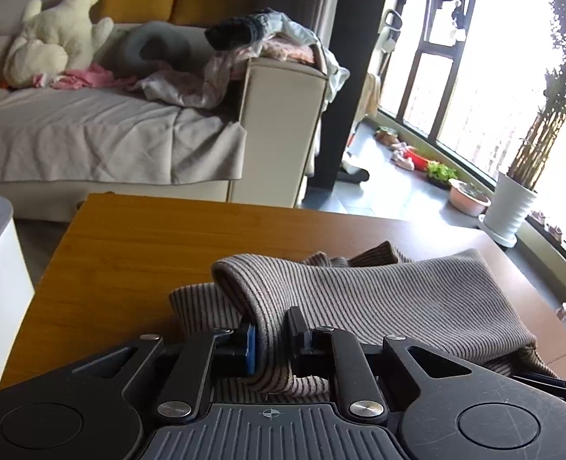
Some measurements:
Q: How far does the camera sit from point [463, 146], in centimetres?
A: 250.7 cm.
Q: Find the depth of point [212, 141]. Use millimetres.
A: 883 mm.
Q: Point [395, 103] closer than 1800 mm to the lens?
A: No.
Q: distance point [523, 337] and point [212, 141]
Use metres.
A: 0.858 m.
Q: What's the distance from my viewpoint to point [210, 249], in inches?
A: 11.5 in.
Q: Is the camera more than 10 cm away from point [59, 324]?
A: Yes.
